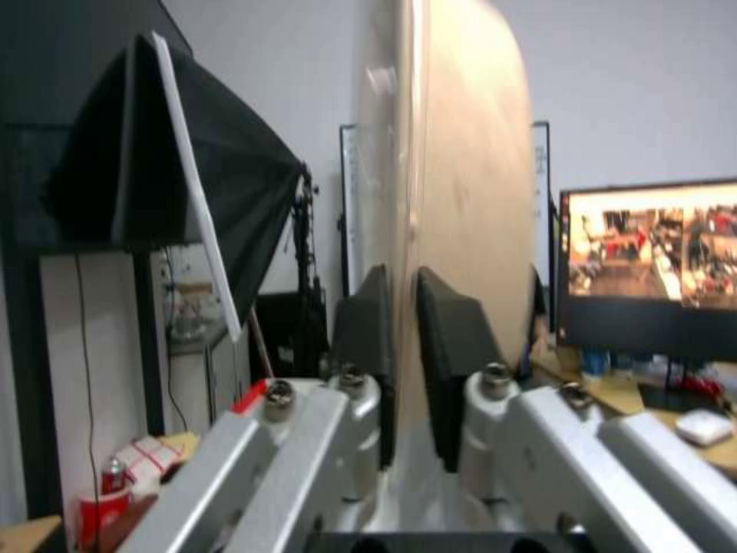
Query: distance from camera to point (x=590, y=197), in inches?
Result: Approximately 46.4 inches.
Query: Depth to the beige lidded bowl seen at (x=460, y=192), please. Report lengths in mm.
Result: Approximately 142 millimeters.
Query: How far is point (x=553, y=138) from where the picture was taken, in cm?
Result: Approximately 255.0 centimeters.
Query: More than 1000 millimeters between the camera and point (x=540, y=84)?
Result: Yep.
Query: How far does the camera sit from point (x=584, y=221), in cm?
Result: Approximately 119.3 centimeters.
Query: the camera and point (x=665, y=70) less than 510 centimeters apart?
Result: Yep.
